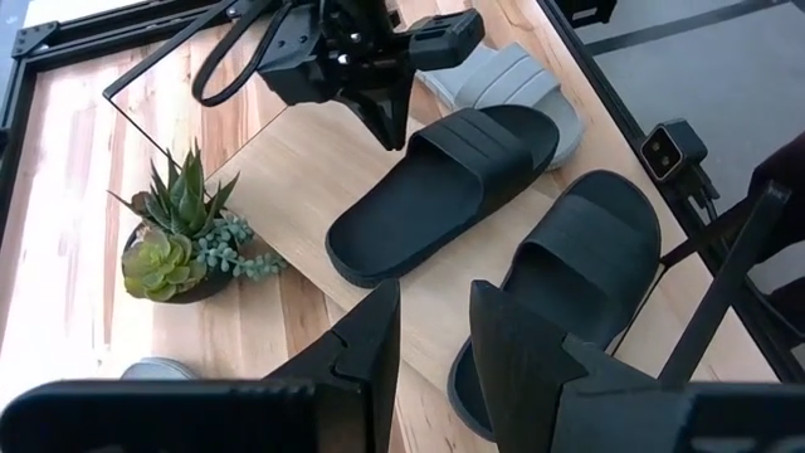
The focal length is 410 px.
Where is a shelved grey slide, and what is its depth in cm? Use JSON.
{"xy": [501, 76], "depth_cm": 43.1}
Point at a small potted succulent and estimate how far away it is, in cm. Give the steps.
Location: (183, 259)
Opposite edges: (164, 182), (213, 293)
Span in pixels = sqrt((213 - 164)^2 + (293 - 182)^2) = 121 px
Actual span ≈ 11.3 cm
Distance from the camera = focal length * actual span / span in pixels = 410 * 11.3 / 121 = 38.3 cm
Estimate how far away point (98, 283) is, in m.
0.439
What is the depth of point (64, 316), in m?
0.426
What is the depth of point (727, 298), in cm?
19.1
